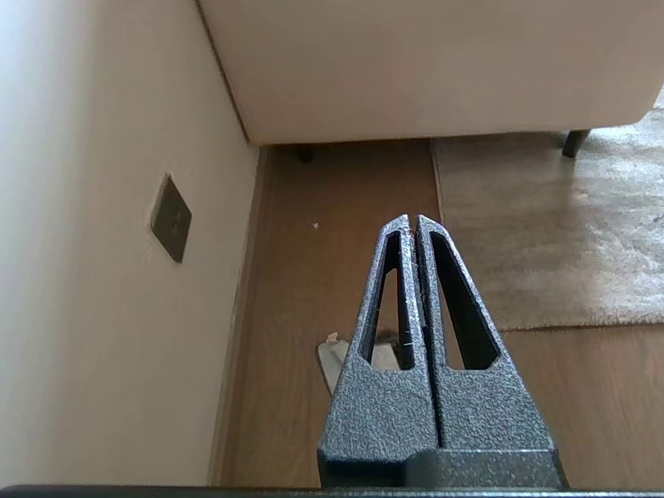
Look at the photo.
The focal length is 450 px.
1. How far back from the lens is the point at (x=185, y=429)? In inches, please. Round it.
approx. 25 in
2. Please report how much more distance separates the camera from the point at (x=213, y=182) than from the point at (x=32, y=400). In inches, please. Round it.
approx. 16 in
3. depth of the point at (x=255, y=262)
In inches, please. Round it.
approx. 38 in
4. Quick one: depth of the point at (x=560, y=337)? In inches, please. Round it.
approx. 32 in
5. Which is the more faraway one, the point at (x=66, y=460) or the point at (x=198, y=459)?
the point at (x=198, y=459)
